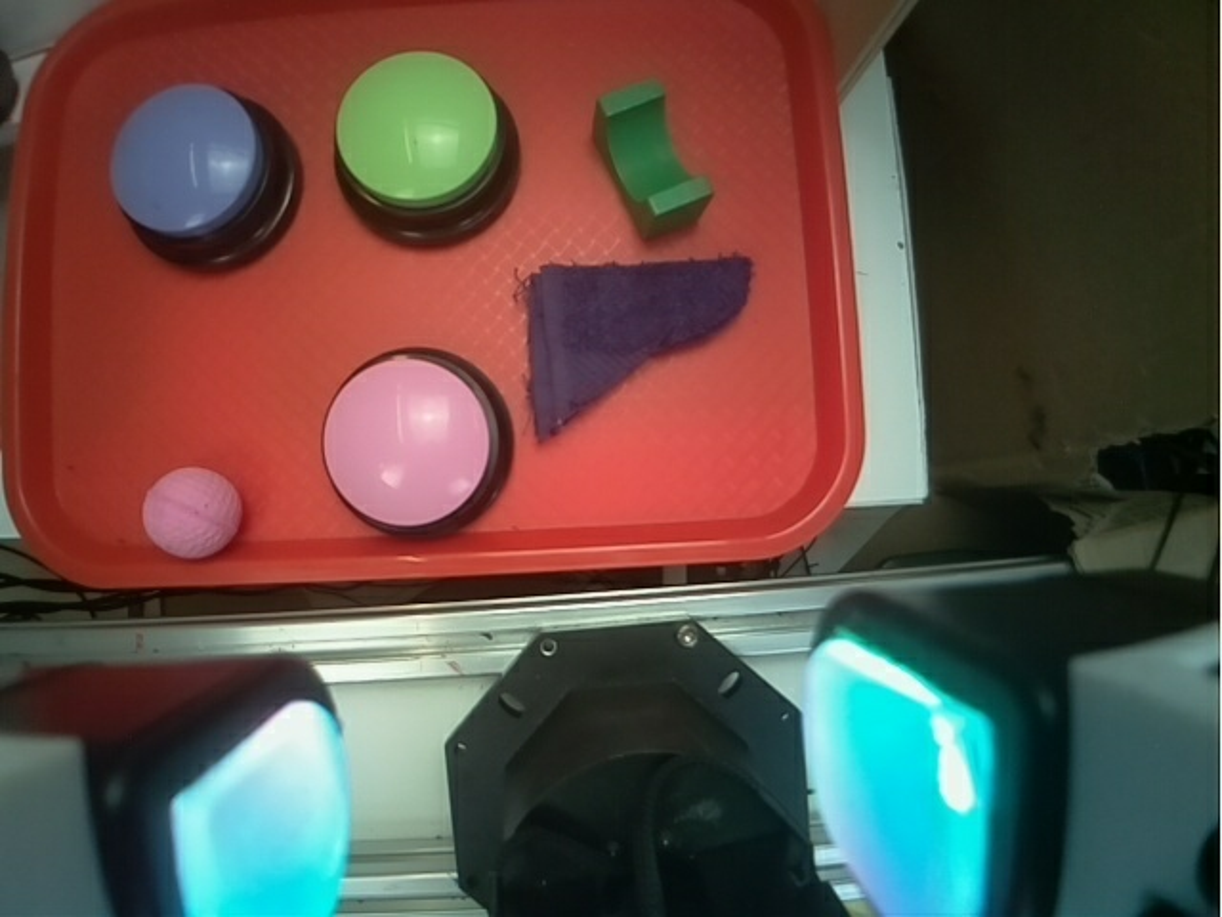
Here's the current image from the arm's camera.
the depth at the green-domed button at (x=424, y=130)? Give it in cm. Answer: 26.7
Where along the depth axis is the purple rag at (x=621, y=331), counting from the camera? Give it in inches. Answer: 11.3
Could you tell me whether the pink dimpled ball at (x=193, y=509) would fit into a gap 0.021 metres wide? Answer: No
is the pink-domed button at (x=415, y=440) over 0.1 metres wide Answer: No
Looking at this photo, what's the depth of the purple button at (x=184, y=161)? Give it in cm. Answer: 26.4
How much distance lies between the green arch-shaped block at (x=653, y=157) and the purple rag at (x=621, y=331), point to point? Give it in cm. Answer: 8.2
